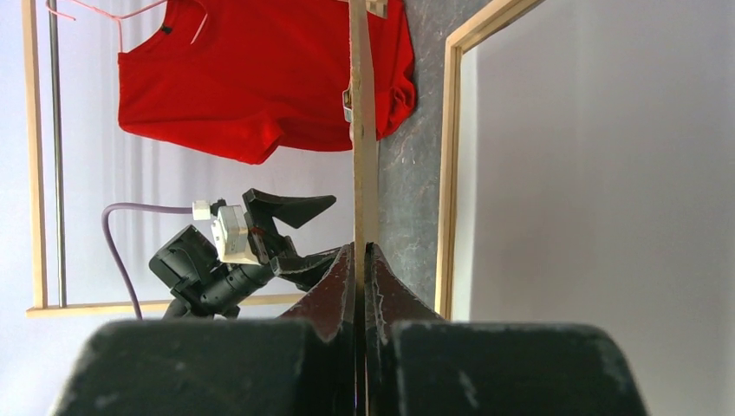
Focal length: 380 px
At what distance from the camera does the surface at (40, 29) appear in cm?

63.8

Guess how far the surface at (108, 299) is from the lens. Report lengths in cm.

76.5

How far is it from the surface at (588, 25) over to the surface at (545, 363) in cm?

32.1

Distance between the surface at (673, 134) and the surface at (253, 271) please
Report lengths in cm.

41.8

For the surface at (545, 363) and the surface at (698, 85), which is farther from the camera?

surface at (698, 85)

Can you tell how far the surface at (253, 271) is from the camera in cm?

46.1

Depth of the surface at (588, 25) from the viewer in cm?

27.4

please estimate depth for the surface at (673, 134)
Report lengths in cm.

21.6

